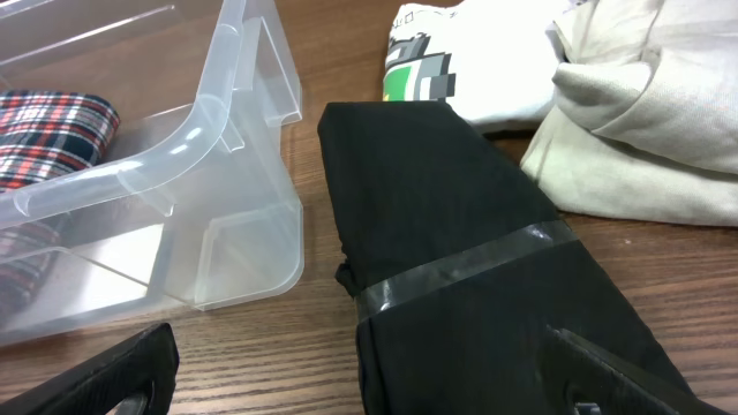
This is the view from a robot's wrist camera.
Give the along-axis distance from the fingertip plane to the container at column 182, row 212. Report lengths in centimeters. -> Roughly 9.2 cm
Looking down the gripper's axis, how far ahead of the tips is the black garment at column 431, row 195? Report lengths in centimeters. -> Roughly 9.6 cm
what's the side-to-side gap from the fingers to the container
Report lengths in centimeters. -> 9.0 cm to the left
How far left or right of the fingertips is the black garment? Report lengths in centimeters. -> 3.1 cm to the right
